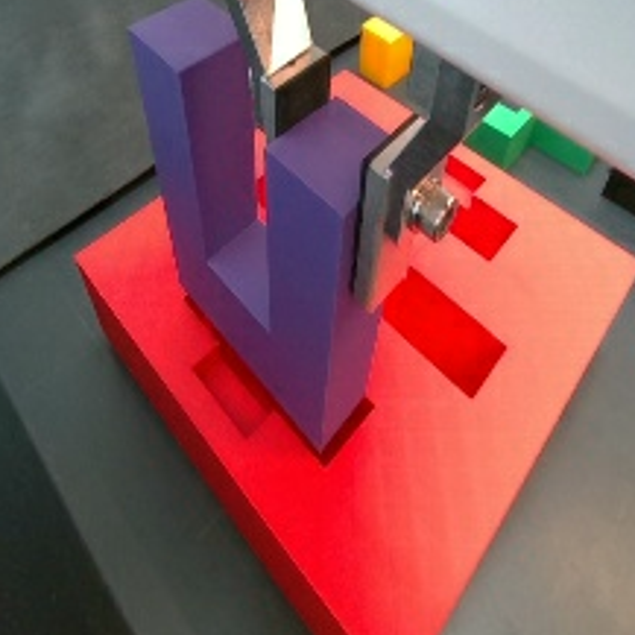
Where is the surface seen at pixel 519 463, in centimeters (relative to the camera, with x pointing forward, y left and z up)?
(19.9, -8.7, -4.8)

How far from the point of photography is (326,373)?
0.16 metres

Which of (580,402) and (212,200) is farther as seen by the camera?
(580,402)

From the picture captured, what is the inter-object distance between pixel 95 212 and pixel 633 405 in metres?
0.39

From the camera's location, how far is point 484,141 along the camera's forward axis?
15.27 inches

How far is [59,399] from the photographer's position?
0.27 meters

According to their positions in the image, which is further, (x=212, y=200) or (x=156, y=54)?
(x=212, y=200)

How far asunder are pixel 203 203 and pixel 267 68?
6.5 cm

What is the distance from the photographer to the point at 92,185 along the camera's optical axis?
1.147ft

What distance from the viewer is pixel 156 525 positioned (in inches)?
9.16

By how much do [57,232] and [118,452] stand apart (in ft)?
0.54

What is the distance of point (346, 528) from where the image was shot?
0.18 meters

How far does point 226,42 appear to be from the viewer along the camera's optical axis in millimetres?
161

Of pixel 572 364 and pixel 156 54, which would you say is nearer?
pixel 156 54

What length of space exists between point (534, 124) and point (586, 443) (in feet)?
0.75

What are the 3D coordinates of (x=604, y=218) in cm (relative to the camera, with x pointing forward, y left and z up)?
(36.9, -22.8, 5.9)

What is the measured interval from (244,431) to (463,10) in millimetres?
205

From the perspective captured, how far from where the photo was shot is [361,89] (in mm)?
348

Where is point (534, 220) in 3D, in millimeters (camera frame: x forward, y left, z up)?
(280, -131, 44)

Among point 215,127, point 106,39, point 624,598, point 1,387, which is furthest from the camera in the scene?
point 106,39

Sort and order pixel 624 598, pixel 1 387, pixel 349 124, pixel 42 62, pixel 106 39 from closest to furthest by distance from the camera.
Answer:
pixel 349 124 < pixel 624 598 < pixel 1 387 < pixel 42 62 < pixel 106 39

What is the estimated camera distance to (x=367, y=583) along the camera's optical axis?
6.76 inches

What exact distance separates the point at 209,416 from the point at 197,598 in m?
0.07
